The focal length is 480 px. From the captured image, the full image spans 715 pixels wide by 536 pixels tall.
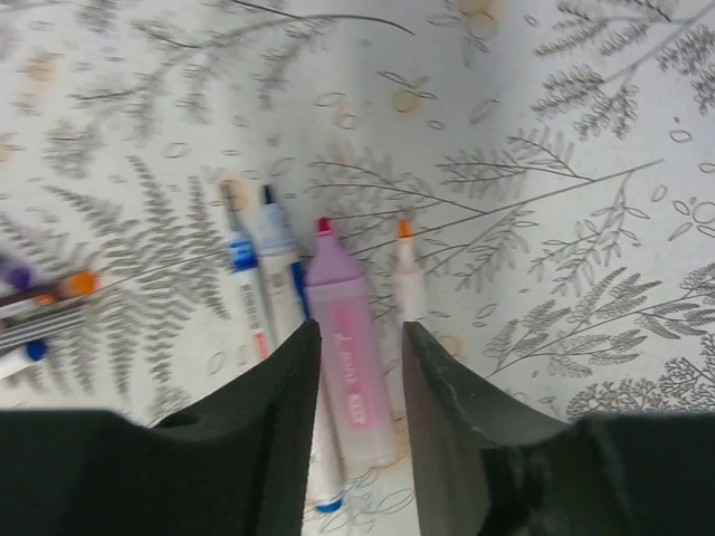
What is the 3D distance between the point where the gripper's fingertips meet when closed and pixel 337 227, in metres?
0.06

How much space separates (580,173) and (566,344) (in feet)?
0.22

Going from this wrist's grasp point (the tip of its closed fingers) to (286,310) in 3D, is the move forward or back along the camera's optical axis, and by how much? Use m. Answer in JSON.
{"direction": "forward", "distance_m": 0.042}

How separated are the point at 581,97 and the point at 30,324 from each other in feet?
0.82

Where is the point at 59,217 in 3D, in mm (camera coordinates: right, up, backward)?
(-131, 22, -213)

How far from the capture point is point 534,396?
19.3 cm

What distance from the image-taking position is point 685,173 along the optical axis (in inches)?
6.69

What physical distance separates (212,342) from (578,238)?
0.16 metres

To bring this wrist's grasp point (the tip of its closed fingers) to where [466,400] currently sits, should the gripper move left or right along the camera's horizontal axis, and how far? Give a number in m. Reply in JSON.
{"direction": "right", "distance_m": 0.018}

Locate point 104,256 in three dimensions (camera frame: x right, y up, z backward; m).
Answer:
(-0.111, 0.005, -0.212)

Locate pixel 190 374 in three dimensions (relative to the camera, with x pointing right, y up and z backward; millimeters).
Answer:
(-75, -48, -216)

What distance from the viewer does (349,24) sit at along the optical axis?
179 mm

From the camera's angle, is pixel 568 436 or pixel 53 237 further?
pixel 53 237

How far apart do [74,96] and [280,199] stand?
0.320 feet

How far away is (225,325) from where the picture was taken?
209 millimetres

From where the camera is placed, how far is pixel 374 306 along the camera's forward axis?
0.20 meters

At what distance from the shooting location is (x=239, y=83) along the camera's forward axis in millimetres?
190

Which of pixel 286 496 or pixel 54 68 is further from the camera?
pixel 54 68

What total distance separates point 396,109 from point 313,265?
6.7 centimetres

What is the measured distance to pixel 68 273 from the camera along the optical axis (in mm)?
217

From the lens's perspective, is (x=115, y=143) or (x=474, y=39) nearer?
(x=474, y=39)

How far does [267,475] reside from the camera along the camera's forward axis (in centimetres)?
7.7

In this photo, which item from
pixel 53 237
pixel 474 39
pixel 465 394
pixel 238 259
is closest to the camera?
pixel 465 394

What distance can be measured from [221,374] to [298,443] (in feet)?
0.38

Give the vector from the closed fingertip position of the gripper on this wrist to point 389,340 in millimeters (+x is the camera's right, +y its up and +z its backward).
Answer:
(12, -10, -49)

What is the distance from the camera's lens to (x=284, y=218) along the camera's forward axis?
0.20m

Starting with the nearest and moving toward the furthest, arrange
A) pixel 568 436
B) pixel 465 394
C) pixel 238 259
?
pixel 568 436
pixel 465 394
pixel 238 259
